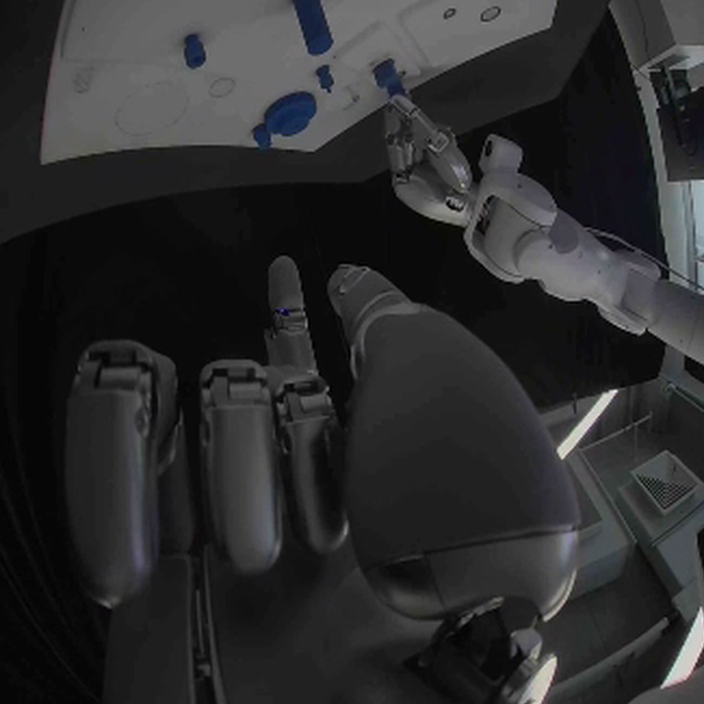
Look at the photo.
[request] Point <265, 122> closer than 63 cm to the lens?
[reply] yes
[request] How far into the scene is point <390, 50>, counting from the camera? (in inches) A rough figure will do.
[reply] roughly 9 in
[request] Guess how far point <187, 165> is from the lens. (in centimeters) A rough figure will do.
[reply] roughly 30 cm
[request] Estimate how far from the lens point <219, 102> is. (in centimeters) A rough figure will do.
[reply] roughly 22 cm
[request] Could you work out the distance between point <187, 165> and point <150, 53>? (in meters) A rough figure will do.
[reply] roughly 0.21 m
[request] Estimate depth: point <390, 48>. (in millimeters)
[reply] roughly 227 mm
